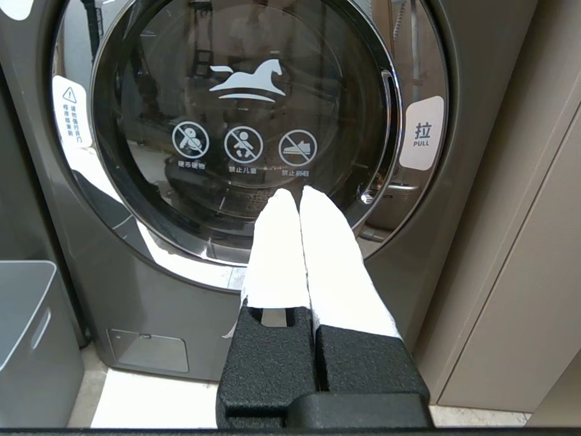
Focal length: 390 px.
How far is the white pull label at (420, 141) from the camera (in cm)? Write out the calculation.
Real size ≈ 9.3 cm
Edge pixels: (417, 169), (426, 99)
Size in the image = √((426 - 417)² + (169 - 99)²) = 71 px
Distance = focal length · real size / size in the image = 390 · 9.3 / 71 = 51.1 cm
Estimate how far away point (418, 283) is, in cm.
66.9
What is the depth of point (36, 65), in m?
0.512
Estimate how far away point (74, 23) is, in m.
0.476
